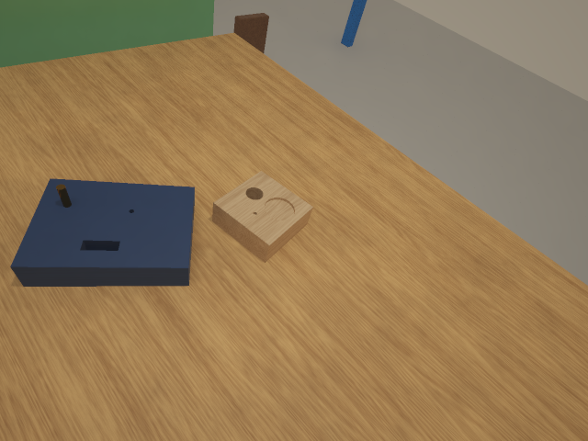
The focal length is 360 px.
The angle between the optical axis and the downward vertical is 43 degrees.
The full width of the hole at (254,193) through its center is 2 centimeters.
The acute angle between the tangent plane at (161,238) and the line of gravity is 90 degrees.
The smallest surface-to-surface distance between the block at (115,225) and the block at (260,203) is 2 centimeters.
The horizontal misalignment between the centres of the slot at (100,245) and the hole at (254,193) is 18 centimeters.
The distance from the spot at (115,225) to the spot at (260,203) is 16 centimeters.
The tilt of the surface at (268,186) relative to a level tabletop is 0 degrees.
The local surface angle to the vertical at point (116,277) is 0 degrees.
